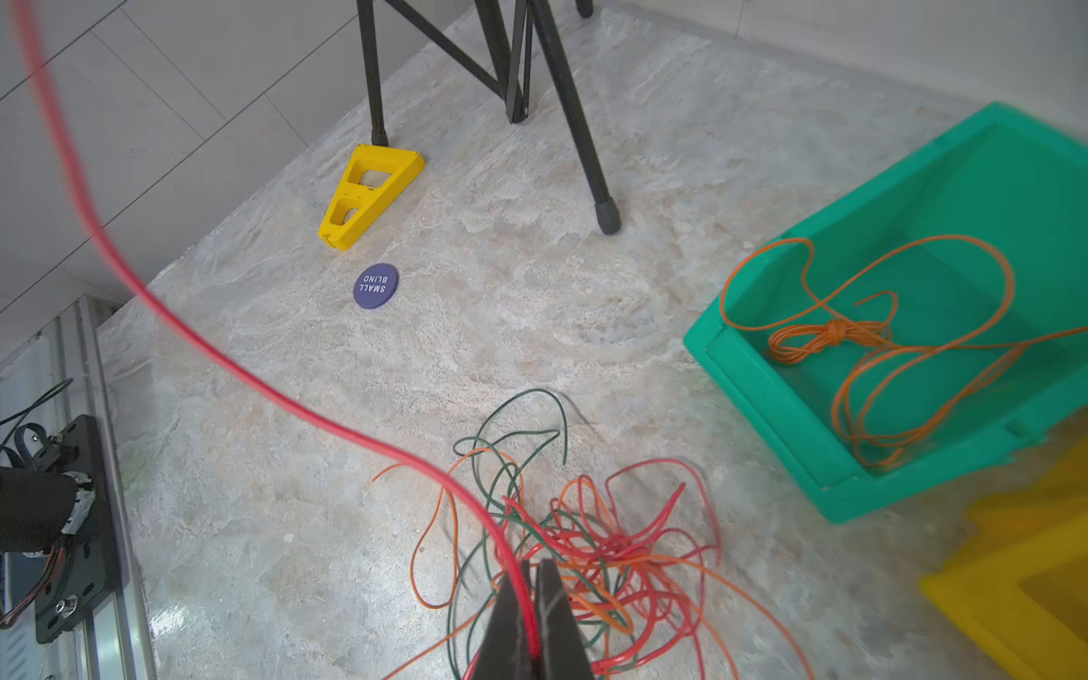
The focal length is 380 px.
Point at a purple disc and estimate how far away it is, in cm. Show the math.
Location: (375, 284)
Endpoints: (358, 303), (394, 268)
Size in the image = sqrt((394 - 358)^2 + (303 - 268)^2) = 50 px
Physical size: about 4.9 cm
Distance = focal length * physical size / size in the image = 380 * 4.9 / 50 = 37.2 cm
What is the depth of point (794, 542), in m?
0.220
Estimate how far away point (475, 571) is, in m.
0.259
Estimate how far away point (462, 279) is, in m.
0.362
